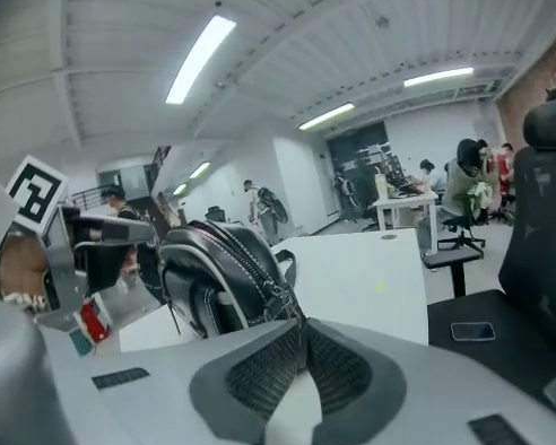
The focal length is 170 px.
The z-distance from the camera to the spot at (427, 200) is 115.3 centimetres.
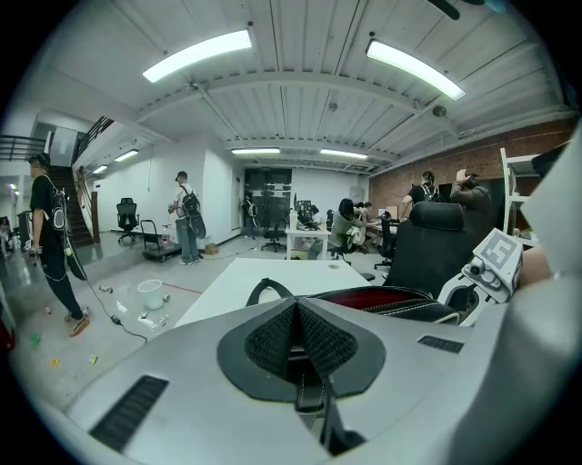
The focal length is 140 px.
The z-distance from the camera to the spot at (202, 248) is 281.8 centimetres.
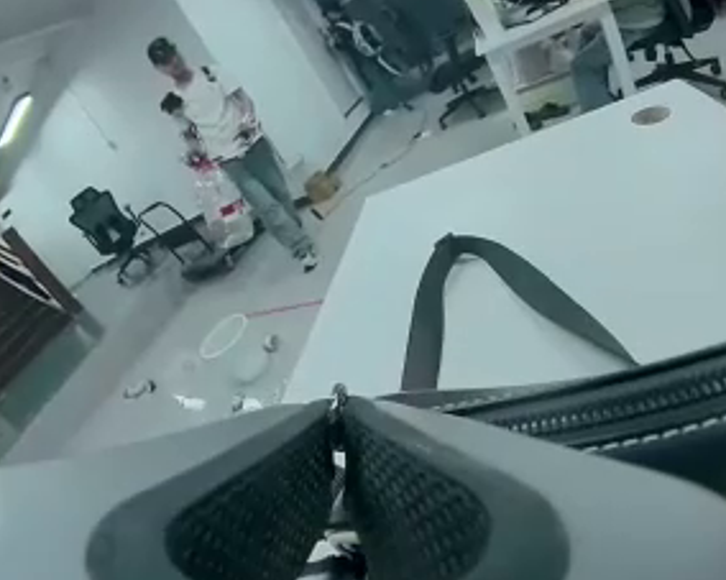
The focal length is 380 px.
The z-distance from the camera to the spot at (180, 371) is 230.9 centimetres.
